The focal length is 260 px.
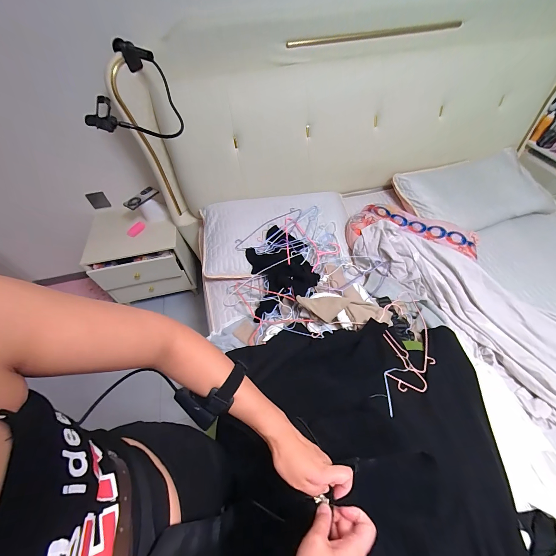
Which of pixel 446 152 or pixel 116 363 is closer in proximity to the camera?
pixel 116 363

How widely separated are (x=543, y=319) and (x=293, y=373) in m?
0.902

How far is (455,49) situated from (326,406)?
5.330 ft

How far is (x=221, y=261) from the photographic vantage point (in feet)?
3.547

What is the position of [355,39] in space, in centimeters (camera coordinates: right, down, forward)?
(31.7, -97.4, 108.0)

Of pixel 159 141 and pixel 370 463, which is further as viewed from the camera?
pixel 159 141

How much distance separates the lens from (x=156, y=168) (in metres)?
1.148

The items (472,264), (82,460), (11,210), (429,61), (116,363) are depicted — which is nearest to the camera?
(82,460)

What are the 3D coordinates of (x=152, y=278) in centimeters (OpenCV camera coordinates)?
(-65.8, 0.5, 138.3)

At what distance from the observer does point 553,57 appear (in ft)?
3.510

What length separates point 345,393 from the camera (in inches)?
26.25

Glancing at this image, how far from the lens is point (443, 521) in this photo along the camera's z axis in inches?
20.60

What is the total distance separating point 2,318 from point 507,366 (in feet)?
3.795

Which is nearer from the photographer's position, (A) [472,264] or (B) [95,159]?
(A) [472,264]

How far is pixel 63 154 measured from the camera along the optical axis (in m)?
1.210

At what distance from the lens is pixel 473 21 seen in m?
1.120

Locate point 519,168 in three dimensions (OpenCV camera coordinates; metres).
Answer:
(1.033, -0.466, 1.128)

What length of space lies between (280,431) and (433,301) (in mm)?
884

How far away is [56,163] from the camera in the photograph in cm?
125.0

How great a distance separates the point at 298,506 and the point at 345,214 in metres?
1.205

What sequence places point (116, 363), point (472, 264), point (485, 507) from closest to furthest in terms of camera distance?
point (116, 363), point (485, 507), point (472, 264)

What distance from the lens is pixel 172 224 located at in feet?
4.416

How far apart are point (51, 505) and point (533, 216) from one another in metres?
1.790
